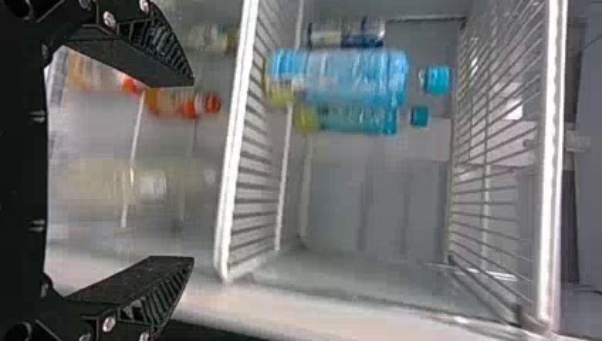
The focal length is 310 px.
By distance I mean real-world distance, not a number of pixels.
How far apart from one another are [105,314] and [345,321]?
19.7 centimetres

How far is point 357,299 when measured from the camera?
1.039 feet

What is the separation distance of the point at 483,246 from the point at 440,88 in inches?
8.65

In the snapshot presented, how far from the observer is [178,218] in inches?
26.75

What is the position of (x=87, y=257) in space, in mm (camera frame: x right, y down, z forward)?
(-264, 107, 370)

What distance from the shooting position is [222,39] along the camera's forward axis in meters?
0.54

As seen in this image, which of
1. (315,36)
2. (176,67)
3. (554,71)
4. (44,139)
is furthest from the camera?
(315,36)

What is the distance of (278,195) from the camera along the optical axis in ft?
1.52

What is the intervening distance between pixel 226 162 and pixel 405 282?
28.1 cm

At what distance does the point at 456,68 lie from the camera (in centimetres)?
59.6

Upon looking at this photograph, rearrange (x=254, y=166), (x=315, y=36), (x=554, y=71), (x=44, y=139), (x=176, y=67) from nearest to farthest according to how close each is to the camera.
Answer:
(x=44, y=139) < (x=176, y=67) < (x=554, y=71) < (x=254, y=166) < (x=315, y=36)

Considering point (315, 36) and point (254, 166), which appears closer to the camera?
point (254, 166)

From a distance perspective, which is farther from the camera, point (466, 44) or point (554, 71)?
point (466, 44)

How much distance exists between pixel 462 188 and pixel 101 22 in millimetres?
580

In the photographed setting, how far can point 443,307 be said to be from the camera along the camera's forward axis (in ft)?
1.02

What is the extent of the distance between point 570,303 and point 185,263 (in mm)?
485

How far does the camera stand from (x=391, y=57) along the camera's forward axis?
328 mm

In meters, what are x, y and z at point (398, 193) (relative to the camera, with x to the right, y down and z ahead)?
(0.182, 0.049, 0.608)

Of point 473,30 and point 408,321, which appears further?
point 473,30

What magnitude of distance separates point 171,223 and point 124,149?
7.20 inches

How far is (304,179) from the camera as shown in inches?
24.67

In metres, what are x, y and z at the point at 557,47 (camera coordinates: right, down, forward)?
(0.213, -0.103, 0.260)

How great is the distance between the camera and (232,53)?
21.90 inches
